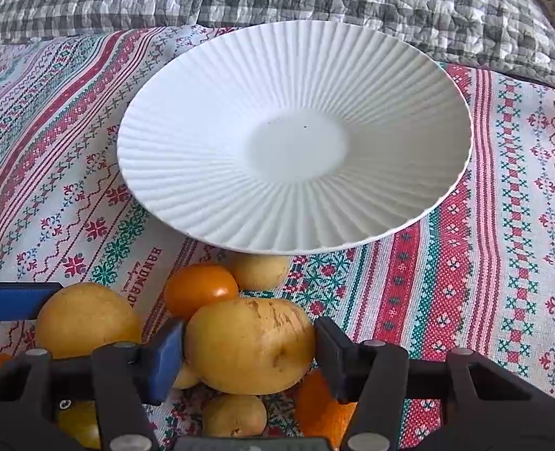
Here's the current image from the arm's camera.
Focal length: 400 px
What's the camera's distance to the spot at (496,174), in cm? It's 23 cm away.
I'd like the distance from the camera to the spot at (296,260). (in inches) The spot at (296,260) sits about 9 in away.
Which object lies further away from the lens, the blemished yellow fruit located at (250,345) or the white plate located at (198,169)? Probably the white plate.
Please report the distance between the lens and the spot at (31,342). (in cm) 19 cm, roughly.
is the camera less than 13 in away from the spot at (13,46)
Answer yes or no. No
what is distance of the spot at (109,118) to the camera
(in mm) Somewhere near 291 mm.
